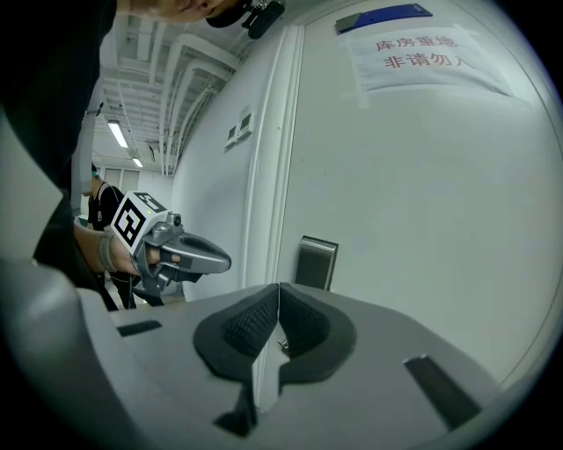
the spot at pixel (203, 128) z distance from camera (cm): 80.2
camera range to the spot at pixel (389, 185) (cm): 16.2
camera-to-spot at pixel (383, 267) distance (cm): 16.4
closer one (the spot at pixel (354, 172), the spot at pixel (301, 241)): spot at pixel (354, 172)
viewer distance to the spot at pixel (394, 201) (cm): 15.7
